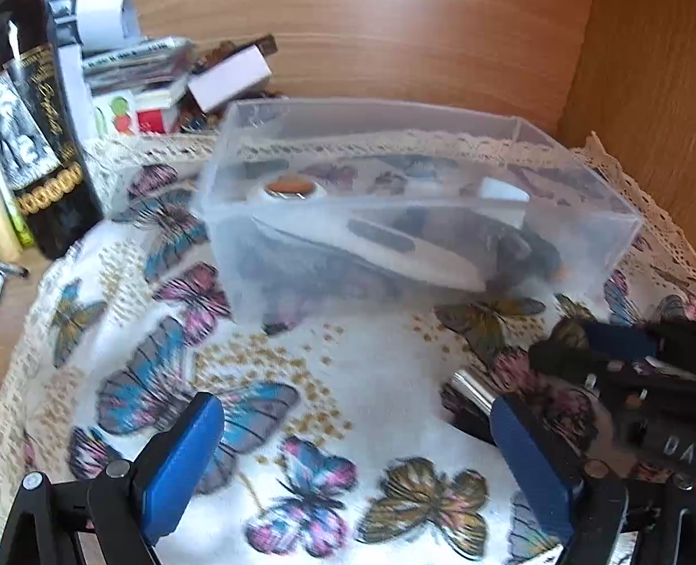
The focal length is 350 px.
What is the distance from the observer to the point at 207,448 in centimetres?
9.1

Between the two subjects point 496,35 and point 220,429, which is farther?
point 496,35

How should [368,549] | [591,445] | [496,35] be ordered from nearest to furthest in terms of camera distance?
[368,549] → [591,445] → [496,35]

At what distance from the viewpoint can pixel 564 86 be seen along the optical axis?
0.39 metres

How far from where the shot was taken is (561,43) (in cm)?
33.5

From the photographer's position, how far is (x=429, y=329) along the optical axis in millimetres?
179

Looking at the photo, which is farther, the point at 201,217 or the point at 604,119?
the point at 604,119

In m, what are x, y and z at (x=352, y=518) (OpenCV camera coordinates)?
(0.001, 0.090, 0.110)

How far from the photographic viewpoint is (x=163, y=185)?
0.822ft

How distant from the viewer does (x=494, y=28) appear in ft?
1.06

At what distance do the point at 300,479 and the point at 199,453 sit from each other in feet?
0.17

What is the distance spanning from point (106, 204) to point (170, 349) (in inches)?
7.36

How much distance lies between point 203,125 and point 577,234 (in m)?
0.30

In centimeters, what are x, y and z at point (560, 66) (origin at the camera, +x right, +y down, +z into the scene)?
(30.3, -32.0, 36.3)

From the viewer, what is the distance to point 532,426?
0.08 metres

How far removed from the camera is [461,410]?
148 mm

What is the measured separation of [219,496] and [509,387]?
0.478ft

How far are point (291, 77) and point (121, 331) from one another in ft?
1.04

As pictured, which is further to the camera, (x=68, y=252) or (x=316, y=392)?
(x=68, y=252)

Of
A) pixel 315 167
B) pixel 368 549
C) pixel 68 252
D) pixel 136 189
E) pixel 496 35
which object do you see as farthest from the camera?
pixel 496 35

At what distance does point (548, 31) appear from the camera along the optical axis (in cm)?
32.3

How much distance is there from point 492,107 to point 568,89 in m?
0.14

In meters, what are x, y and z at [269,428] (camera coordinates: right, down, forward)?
(-0.034, 0.062, 0.136)
